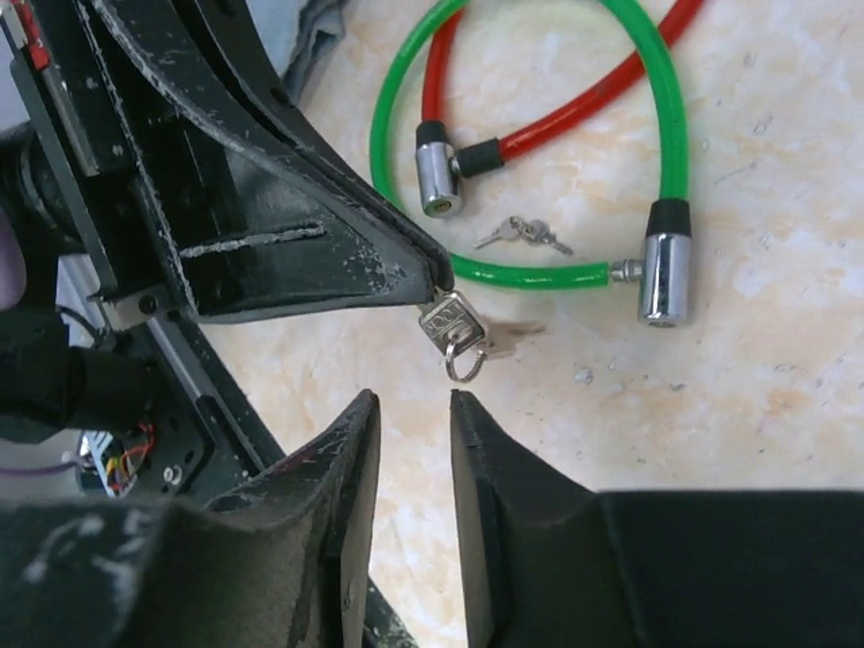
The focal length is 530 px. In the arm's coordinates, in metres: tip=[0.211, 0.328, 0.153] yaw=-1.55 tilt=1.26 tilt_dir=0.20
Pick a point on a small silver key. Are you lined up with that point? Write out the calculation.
Small silver key: pixel (508, 230)
Where the gripper would land if lowered straight down: (561, 450)
Gap right in the picture ~ -0.018 m
Gap up in the picture ~ 0.125 m
Picture right, in the arm's axes = (cos(yaw), sin(yaw)) = (cos(-1.55), sin(-1.55)) = (0.021, -1.000)
Picture up, in the arm's axes = (-sin(yaw), cos(yaw)) = (1.000, 0.021)
Move = gap right * picture right + gap up * picture up = -0.018 * (0.021, -1.000) + 0.125 * (1.000, 0.021) = (0.125, 0.021) m
Goal = tip + move = (0.211, 0.328) + (0.125, 0.021) = (0.336, 0.349) m
Distance to move = sqrt(0.125**2 + 0.021**2) = 0.127 m
Lined up (within 0.02 m)? 0.127 >= 0.02, so no
